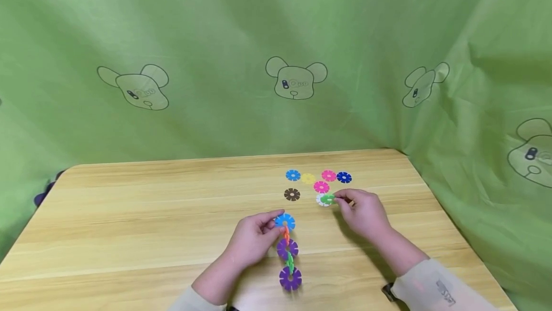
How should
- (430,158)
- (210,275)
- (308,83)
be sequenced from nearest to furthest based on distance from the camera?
1. (210,275)
2. (308,83)
3. (430,158)

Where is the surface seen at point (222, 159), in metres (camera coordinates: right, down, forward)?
(-0.156, 0.014, 0.673)

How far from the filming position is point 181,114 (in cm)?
52.9

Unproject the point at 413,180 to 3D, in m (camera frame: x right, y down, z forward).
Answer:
(0.390, 0.078, 0.662)

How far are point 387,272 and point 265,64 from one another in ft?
1.75

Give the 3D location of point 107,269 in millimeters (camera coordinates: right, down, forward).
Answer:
(-339, 255, 460)

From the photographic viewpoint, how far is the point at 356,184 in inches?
25.40

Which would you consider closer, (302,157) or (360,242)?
(360,242)

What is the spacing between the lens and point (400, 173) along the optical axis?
0.68 m

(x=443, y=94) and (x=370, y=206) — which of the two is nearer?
(x=370, y=206)

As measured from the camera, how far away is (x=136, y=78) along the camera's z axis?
43.2 centimetres

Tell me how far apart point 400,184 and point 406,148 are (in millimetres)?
136

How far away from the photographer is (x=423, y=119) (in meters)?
0.61

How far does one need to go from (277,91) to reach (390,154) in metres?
0.45

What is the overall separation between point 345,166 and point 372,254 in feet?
0.88

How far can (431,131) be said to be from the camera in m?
0.59

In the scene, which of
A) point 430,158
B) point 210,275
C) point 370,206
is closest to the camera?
point 210,275

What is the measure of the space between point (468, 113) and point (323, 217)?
404 millimetres

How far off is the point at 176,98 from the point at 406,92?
20.22 inches

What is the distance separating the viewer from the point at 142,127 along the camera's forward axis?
546mm

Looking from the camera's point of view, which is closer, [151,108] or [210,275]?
[210,275]

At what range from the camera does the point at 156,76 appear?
43.8 cm

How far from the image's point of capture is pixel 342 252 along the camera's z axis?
51.0cm
